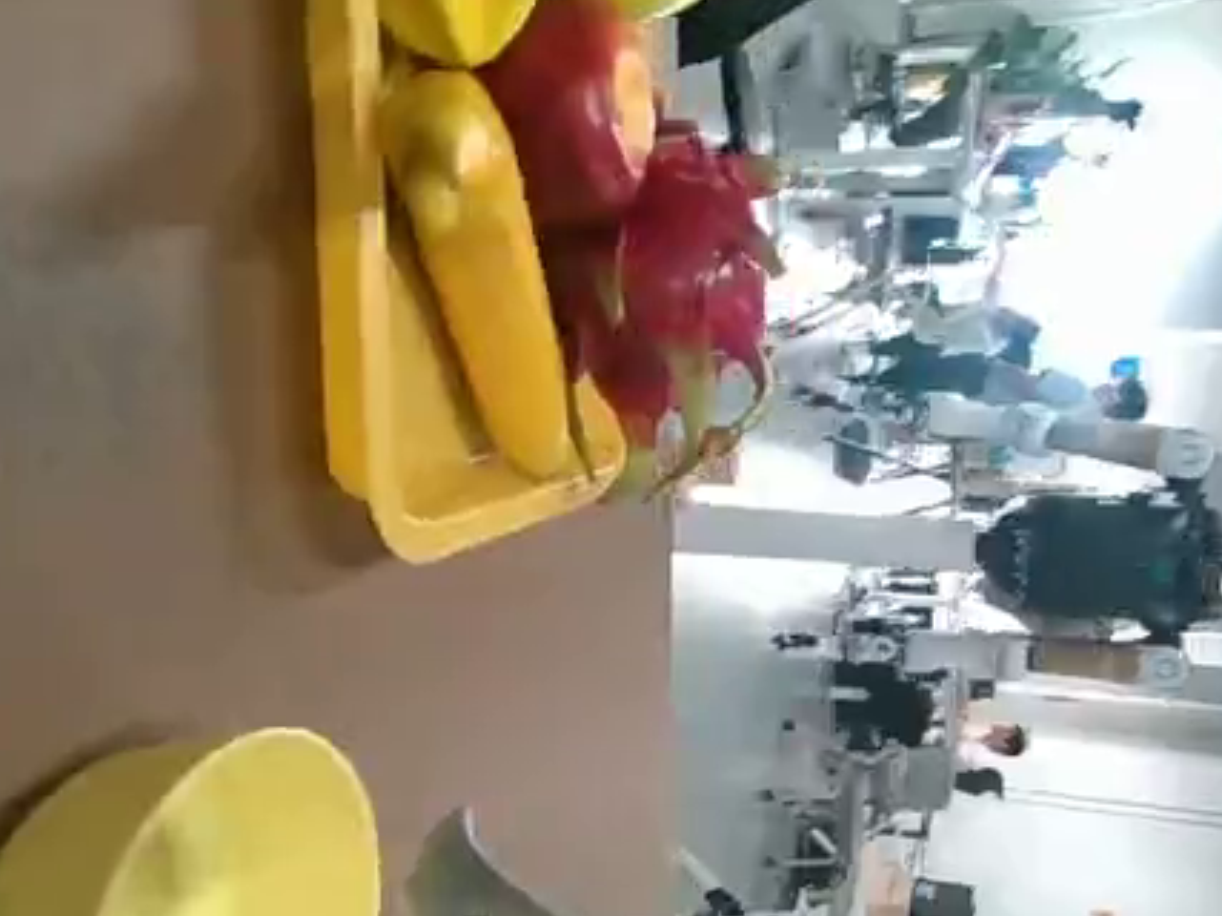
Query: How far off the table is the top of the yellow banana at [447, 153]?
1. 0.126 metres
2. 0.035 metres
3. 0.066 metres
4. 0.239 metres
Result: 3.
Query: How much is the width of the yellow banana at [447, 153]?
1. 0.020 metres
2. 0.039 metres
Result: 2.
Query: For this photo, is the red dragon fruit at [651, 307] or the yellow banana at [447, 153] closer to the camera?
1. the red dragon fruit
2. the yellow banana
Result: 2.
